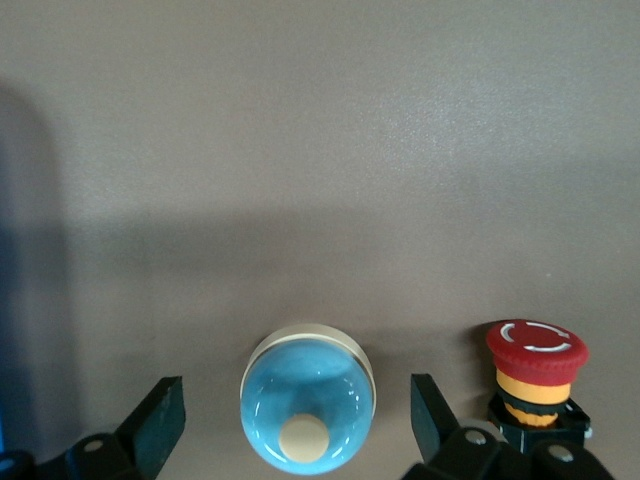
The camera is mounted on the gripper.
Q: Using the camera's axis convention (x right, y up, z backward), give the vector in millimeters that goes from the gripper's fingertips to the red push button.
A: (97, 6, 10)
Q: What move, in millimeters along the camera axes (x right, y up, z backward), would bring the gripper's fingertips exactly to the blue bell?
A: (5, -5, 7)
